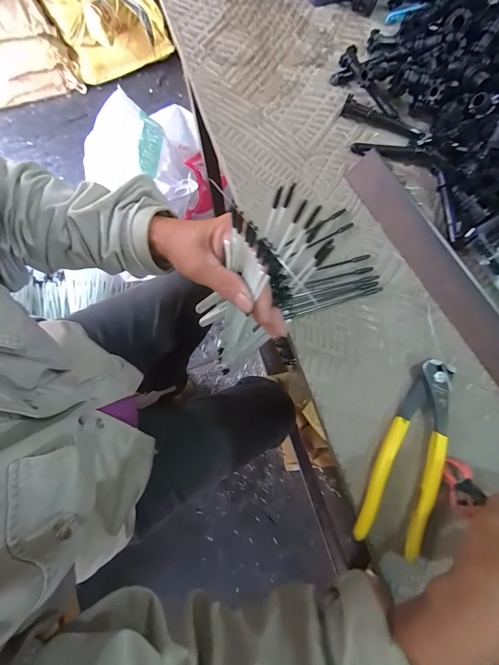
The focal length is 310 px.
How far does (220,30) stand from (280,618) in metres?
0.597

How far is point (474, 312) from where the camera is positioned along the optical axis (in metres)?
0.287

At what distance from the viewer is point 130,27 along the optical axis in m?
1.288

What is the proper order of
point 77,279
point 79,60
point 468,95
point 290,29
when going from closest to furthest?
point 468,95 → point 290,29 → point 77,279 → point 79,60

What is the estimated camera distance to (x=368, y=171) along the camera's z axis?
315 millimetres

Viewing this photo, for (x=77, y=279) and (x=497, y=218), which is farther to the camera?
(x=77, y=279)

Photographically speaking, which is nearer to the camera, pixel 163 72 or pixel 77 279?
pixel 77 279

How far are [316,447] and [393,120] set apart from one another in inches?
33.53

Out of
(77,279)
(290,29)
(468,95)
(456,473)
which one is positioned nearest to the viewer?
(456,473)

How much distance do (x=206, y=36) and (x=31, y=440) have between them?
47.0cm

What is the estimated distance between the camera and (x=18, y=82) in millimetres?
1295

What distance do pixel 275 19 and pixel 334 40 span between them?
78mm

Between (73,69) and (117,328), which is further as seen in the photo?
(73,69)

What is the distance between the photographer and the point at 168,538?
3.151ft

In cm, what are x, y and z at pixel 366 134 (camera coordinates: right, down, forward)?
(13.0, -22.1, 34.6)

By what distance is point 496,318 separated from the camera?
27.8cm

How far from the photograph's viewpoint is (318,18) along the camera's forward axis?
1.255ft

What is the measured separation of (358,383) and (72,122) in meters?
1.750

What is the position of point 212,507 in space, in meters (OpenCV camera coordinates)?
(-0.123, 0.575, 1.018)

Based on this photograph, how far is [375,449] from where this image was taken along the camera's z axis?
27.6cm

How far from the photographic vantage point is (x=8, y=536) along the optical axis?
7.36 inches

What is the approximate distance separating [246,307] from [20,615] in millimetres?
215

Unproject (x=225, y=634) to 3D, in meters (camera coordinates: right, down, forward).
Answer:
(-0.017, 0.219, 0.224)
